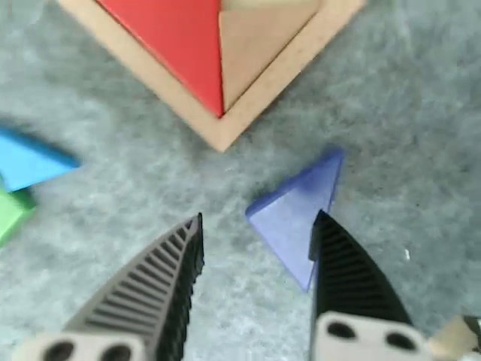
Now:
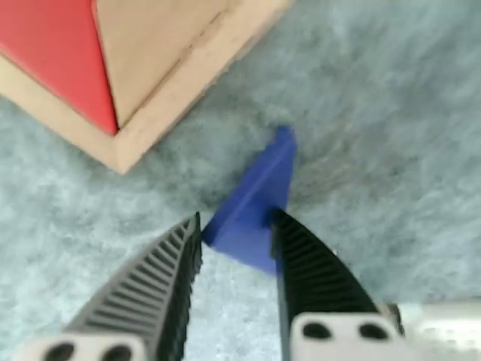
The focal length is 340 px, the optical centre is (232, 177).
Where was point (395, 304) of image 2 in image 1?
[476, 320]
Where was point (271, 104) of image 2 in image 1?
[347, 97]
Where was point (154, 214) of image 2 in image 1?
[239, 196]
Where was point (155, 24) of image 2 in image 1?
[261, 28]
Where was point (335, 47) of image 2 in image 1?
[402, 48]
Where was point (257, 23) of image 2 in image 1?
[337, 26]
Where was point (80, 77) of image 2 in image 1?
[203, 69]
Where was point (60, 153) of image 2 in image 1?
[175, 137]
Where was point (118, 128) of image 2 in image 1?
[223, 113]
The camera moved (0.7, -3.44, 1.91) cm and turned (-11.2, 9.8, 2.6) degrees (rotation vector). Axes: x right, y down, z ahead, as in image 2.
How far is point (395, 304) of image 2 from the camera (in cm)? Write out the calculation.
Match in image 1: (476, 320)
Lens distortion: small
Corrected for the turn = (476, 320) rotated by (11.2, -9.8, -2.6) degrees = (391, 229)
Shift in y = 229 - 304 = -75 px
Pixels from centre = 229 - 177 = 52 px
Depth = (focal length * move down - pixels from centre * move ahead) / shift = (340 * (-3.44) - 52 * 1.91) / (-75) = (-1169.6 - 99.32) / (-75) = -1268.92 / (-75) = 16.9 cm
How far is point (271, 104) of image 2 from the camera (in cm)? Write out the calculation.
Match in image 1: (347, 97)
Lens distortion: small
Corrected for the turn = (347, 97) rotated by (11.2, -9.8, -2.6) degrees = (285, 23)
Shift in y = 23 - 104 = -81 px
Pixels from centre = 23 - 177 = -154 px
Depth = (focal length * move down - pixels from centre * move ahead) / shift = (340 * (-3.44) - (-154) * 1.91) / (-81) = (-1169.6 - (-294.14)) / (-81) = -875.46 / (-81) = 10.8 cm
